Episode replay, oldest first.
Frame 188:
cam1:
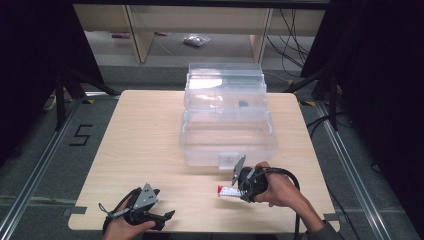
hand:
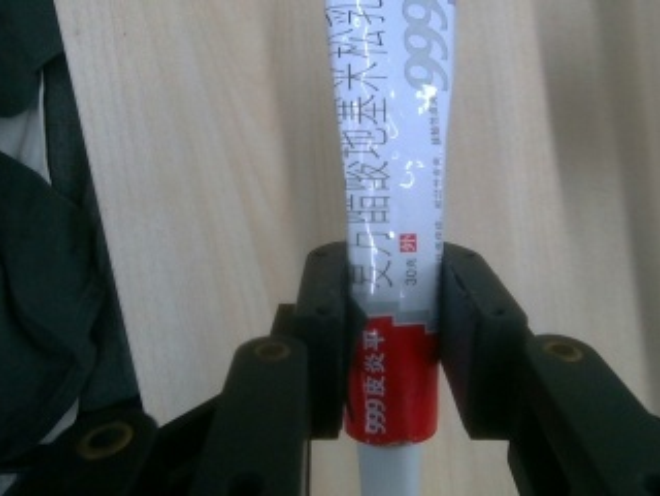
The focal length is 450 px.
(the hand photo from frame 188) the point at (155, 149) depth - 6 inches
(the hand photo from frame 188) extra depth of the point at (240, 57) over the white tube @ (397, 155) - 3 inches
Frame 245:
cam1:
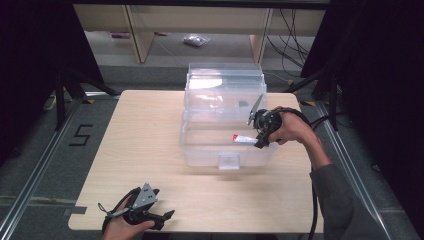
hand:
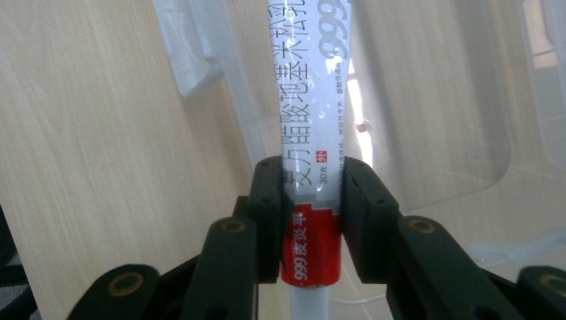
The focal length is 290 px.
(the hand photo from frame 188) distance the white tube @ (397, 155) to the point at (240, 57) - 4 inches
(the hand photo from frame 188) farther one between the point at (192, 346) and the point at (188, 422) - The point at (192, 346)
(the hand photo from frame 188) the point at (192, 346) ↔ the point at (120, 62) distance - 4 inches
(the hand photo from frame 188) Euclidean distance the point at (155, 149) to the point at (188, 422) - 4 inches
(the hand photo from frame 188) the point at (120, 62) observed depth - 6 inches
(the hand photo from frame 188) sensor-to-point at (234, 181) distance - 6 inches
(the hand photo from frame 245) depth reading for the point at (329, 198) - 3 inches
